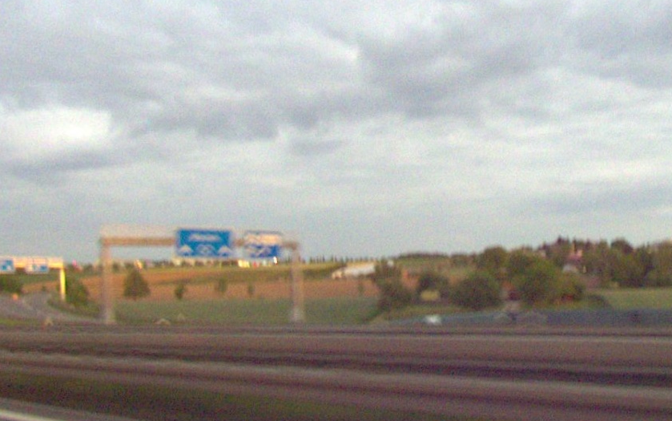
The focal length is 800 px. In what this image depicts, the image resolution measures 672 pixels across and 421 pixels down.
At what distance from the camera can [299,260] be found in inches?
2866

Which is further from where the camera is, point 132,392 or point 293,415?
point 132,392

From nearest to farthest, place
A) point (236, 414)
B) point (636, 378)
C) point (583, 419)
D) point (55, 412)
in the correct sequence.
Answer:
point (583, 419)
point (636, 378)
point (236, 414)
point (55, 412)

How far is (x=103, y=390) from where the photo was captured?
13.9m

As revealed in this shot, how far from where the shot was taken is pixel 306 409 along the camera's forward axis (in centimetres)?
1085

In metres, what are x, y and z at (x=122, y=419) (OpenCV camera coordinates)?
(-2.91, 2.83, 11.24)

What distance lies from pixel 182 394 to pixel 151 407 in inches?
18.4

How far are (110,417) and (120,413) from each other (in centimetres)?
34

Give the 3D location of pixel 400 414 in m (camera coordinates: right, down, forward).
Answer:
(0.80, 2.43, 9.62)

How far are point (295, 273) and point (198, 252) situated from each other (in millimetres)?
9959

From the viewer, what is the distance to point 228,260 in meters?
69.7

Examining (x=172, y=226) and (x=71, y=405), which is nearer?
(x=71, y=405)

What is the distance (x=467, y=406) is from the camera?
23.6 feet

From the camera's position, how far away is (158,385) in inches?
448

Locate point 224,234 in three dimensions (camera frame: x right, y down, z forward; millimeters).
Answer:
(-9244, 2170, 69638)

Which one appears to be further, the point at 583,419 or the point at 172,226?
the point at 172,226

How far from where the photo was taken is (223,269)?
69050 millimetres

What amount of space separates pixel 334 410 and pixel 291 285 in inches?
2527

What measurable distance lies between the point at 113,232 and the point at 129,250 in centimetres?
180

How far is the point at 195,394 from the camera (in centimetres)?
1213

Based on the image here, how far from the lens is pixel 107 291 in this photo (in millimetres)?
63710

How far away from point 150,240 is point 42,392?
5207cm

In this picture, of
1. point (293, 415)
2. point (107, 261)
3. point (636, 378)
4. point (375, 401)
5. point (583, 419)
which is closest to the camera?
point (583, 419)
